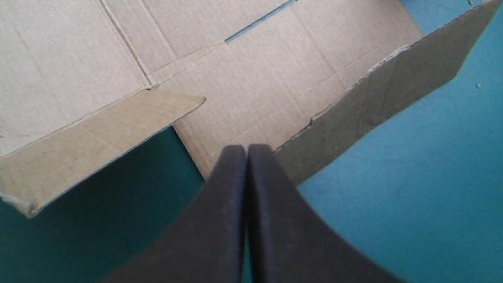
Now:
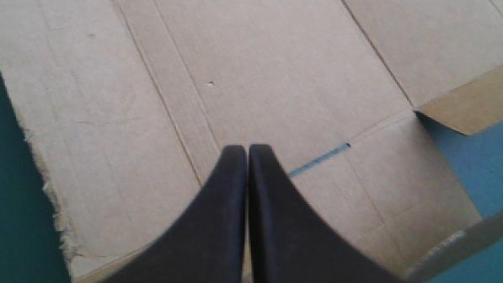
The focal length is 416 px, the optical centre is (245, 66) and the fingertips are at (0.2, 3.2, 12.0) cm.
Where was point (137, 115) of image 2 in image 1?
out of view
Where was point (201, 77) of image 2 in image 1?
out of view
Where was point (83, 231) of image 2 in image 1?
[0, 111]
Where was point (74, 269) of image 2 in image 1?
out of view
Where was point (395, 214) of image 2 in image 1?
[347, 63]
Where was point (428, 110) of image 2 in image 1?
out of view
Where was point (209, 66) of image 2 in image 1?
out of view
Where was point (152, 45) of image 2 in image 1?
out of view
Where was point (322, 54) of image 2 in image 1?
out of view
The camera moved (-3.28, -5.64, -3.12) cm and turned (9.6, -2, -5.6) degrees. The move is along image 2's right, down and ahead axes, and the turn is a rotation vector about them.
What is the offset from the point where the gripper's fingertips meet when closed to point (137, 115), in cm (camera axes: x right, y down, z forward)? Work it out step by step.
Match in image 1: out of view, so can't triangulate
Estimated depth ≈ 32.7 cm
Right of the camera = (x − centre x) × depth / focal length = (137 − 245) × 32.7 / 416 = -8.5 cm
Down from the camera = (y − centre y) × depth / focal length = (115 − 66) × 32.7 / 416 = 3.9 cm
From the fingertips = (right, down, depth) − fingertips = (-8.5, 3.9, 32.7) − (0.2, 3.2, 12.0) = (-8.7, 0.7, 20.7) cm
If I closed now, would that point be between the fingertips? no
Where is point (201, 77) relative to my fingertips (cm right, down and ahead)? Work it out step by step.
Match in image 1: out of view, so can't triangulate
Estimated depth ≈ 34.5 cm
Right of the camera = (x − centre x) × depth / focal length = (201 − 245) × 34.5 / 416 = -3.6 cm
Down from the camera = (y − centre y) × depth / focal length = (77 − 66) × 34.5 / 416 = 0.9 cm
From the fingertips = (right, down, depth) − fingertips = (-3.6, 0.9, 34.5) − (0.2, 3.2, 12.0) = (-3.8, -2.3, 22.5) cm
If I closed now, would that point be between the fingertips? no
